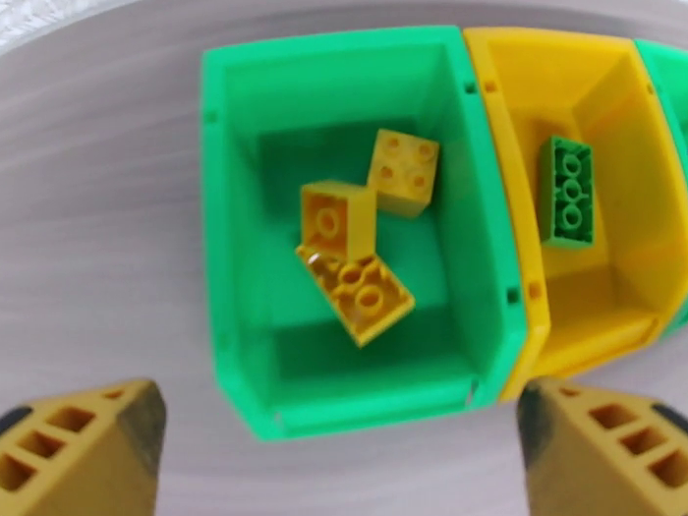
Imagine someone sliding the yellow bin at 603,300 over to the yellow brick at 402,173. Right or left, in the image?
Answer:
Left
Which horizontal direction in the frame leads the yellow brick at 402,173 to the green studded plastic brick at 565,201?
Answer:
Right
The yellow bin at 603,300 stays where it is. Does the yellow brick at 402,173 need to move up or down in the image to get there?
Answer:
Down
